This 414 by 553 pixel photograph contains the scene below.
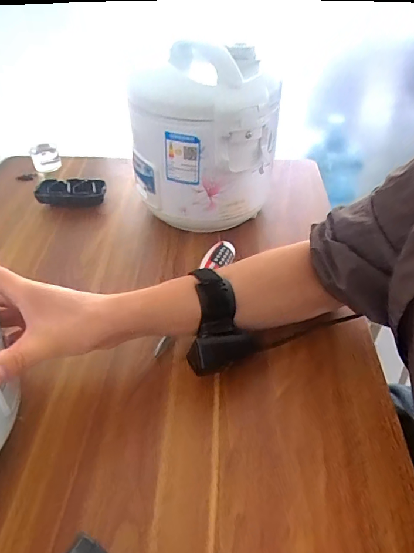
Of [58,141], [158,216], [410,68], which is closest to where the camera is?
[158,216]

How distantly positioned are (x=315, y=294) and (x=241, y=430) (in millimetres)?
159

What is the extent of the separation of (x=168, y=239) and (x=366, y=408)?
1.123 feet

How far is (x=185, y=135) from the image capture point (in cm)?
47.7

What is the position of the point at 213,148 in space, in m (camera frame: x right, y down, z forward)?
(0.008, -0.154, 0.486)

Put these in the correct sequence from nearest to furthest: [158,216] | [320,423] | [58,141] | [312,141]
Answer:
1. [320,423]
2. [158,216]
3. [58,141]
4. [312,141]

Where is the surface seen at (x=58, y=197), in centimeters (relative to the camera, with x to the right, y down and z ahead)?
(-24.0, -12.8, 65.3)

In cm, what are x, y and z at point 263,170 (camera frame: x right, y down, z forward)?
(7.7, -14.4, 54.7)

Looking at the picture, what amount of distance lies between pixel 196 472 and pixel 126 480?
61 mm

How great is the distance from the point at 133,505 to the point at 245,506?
9.3 cm

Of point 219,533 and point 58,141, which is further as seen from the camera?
point 58,141

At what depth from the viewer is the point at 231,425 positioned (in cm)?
38.4

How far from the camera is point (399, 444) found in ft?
1.211

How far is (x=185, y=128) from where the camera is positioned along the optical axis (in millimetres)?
474

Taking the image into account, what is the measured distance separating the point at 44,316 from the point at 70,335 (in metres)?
0.026

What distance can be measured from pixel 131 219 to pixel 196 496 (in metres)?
0.407

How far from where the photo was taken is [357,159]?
150.9 cm

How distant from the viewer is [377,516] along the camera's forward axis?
0.327 metres

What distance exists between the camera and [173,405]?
0.398m

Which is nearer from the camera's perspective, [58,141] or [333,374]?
[333,374]

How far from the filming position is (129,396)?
407 mm

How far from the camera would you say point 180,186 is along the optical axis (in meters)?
0.527

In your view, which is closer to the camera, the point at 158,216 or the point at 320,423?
the point at 320,423
